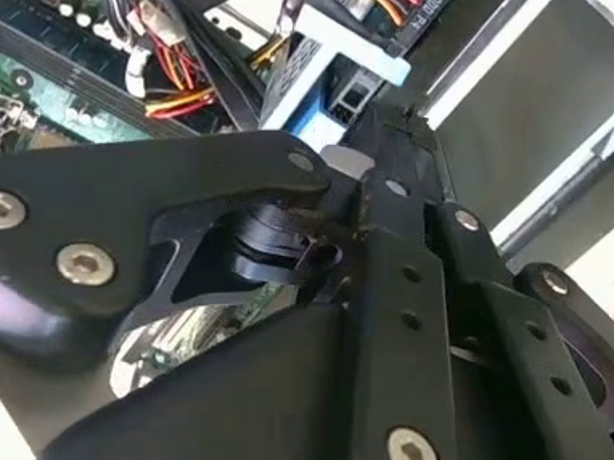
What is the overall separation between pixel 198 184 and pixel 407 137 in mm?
66

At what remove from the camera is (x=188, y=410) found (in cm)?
6.6

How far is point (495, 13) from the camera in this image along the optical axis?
7.05 inches

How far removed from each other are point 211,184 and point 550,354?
5.4 cm

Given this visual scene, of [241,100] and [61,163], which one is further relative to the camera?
[241,100]

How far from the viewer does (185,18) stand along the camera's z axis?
0.268m

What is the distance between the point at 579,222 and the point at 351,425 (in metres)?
0.155

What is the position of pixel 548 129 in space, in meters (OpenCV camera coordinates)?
(0.094, -0.039, 0.240)

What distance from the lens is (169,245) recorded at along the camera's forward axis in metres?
0.098

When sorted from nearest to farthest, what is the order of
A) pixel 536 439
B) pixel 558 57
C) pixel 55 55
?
pixel 536 439 → pixel 558 57 → pixel 55 55

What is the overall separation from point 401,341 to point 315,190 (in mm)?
41

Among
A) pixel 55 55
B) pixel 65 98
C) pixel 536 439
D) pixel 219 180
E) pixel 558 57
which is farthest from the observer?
pixel 65 98

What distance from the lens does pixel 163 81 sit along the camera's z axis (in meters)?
0.286

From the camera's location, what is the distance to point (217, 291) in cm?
10.8

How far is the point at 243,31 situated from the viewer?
0.337 metres

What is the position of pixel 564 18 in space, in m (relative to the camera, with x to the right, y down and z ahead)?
(0.115, -0.094, 0.270)

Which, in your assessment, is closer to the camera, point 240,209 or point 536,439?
point 536,439

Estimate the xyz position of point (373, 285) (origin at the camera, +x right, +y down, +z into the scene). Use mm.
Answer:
(9, 7, 85)

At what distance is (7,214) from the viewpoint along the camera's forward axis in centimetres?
7.3

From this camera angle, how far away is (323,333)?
84mm

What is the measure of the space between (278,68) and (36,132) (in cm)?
17.8
